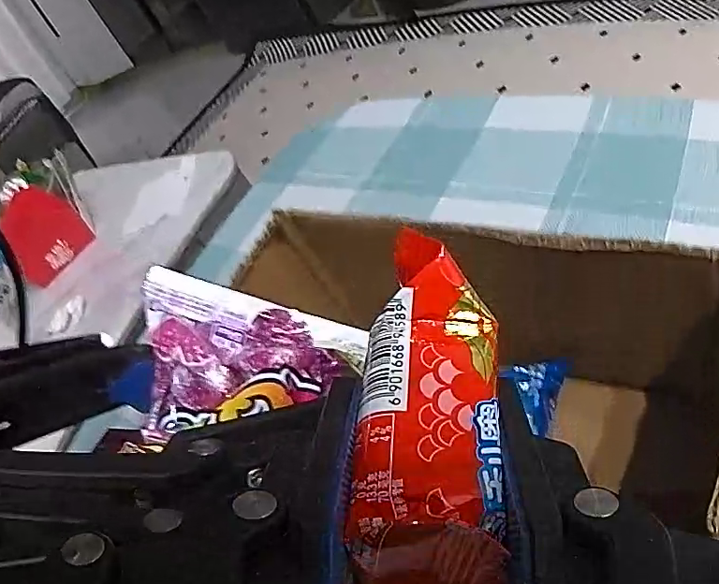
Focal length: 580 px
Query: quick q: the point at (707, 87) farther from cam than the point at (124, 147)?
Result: no
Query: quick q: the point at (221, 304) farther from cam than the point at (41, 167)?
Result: no
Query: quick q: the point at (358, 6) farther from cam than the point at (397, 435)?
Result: yes
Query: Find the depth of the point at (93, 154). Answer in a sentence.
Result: Its depth is about 2501 millimeters.
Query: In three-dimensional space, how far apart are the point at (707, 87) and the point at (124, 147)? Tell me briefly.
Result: Just about 2212 millimeters.
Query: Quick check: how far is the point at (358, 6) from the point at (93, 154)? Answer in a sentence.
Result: They're about 1425 millimeters apart.
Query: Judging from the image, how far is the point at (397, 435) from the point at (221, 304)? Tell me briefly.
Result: roughly 113 millimeters
